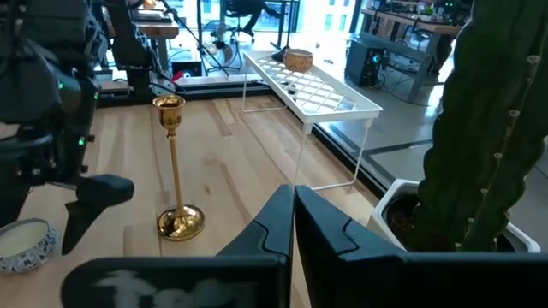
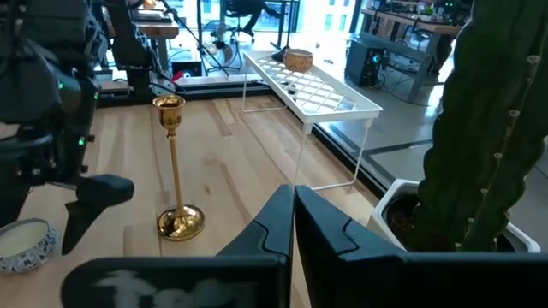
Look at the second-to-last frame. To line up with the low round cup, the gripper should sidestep left.
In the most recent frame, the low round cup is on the left.
